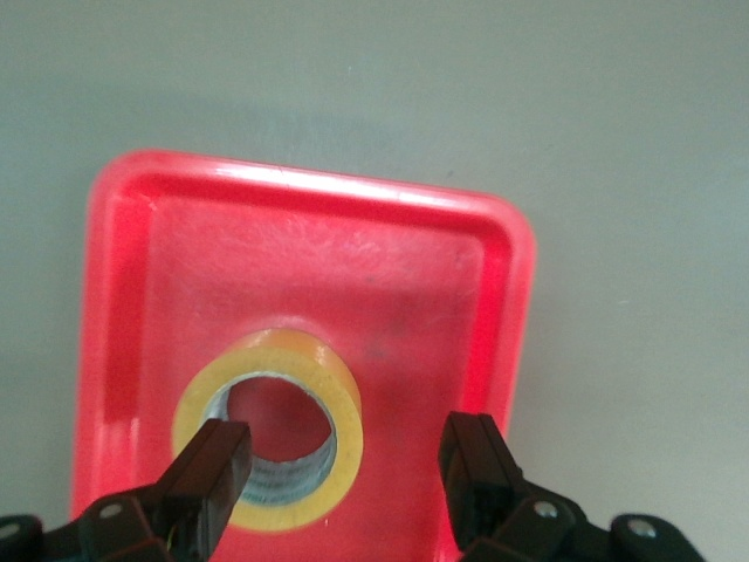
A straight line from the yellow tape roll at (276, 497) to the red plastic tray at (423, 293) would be 15.7 centimetres long.
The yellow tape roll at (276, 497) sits 27.5 centimetres from the camera.
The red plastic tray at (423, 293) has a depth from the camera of 30.3 centimetres.
